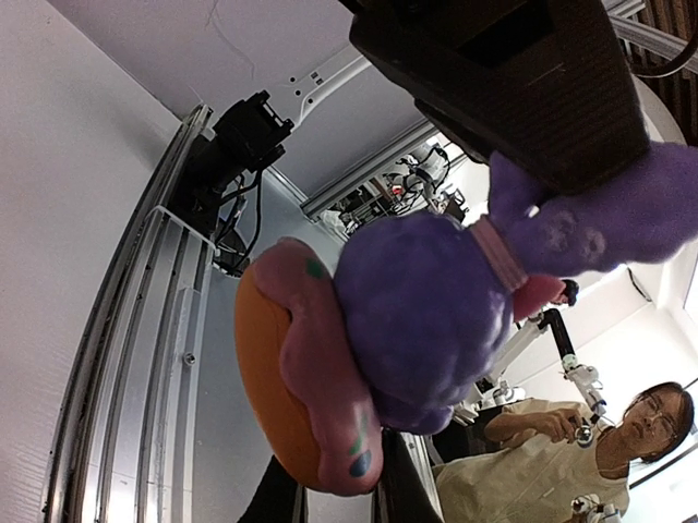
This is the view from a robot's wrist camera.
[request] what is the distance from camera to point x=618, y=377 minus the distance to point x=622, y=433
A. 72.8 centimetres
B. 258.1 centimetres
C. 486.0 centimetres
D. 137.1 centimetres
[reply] B. 258.1 centimetres
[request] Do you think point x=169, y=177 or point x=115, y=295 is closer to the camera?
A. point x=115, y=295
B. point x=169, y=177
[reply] A. point x=115, y=295
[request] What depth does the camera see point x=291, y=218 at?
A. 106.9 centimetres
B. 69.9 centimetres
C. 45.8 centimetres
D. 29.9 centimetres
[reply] B. 69.9 centimetres
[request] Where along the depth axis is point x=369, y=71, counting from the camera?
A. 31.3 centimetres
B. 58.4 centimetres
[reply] B. 58.4 centimetres
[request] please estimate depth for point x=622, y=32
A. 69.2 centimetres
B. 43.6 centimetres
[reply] B. 43.6 centimetres
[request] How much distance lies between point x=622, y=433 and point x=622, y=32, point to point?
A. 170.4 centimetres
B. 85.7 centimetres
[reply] B. 85.7 centimetres
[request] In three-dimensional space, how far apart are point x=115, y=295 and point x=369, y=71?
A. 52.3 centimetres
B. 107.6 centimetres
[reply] A. 52.3 centimetres
